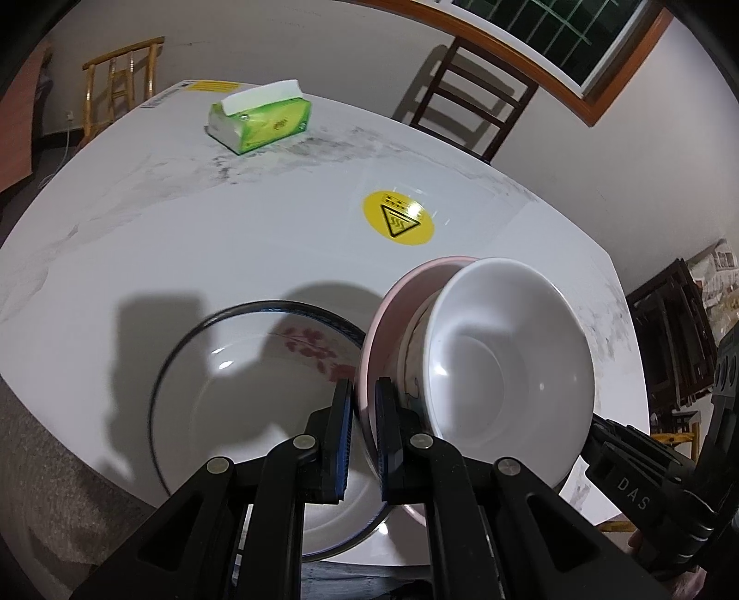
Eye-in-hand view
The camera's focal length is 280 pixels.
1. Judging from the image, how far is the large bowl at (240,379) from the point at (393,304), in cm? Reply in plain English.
~13.7 cm
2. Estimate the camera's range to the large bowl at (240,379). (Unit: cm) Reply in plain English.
The camera is 19.7 cm from the large bowl at (240,379).
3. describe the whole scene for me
A black two-fingered gripper is over a white marble-patterned table, at the rim of some bowls held on their side, a white one nested with a pink one. Next to them is a wide white bowl with a dark rim and a red floral pattern, and further back there's a green and white tissue pack and a round yellow warning sticker. Wooden chairs stand around the table, with a barred, wood-framed window in the wall behind.
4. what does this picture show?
A wide-angle view of a black gripper at some bowls over a white marble-look table, with a tissue pack and chairs further back.
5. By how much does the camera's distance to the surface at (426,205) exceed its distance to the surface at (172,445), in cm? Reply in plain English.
The surface at (426,205) is 22.9 cm farther back.
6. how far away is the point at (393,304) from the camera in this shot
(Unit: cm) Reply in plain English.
That's 13.1 cm.
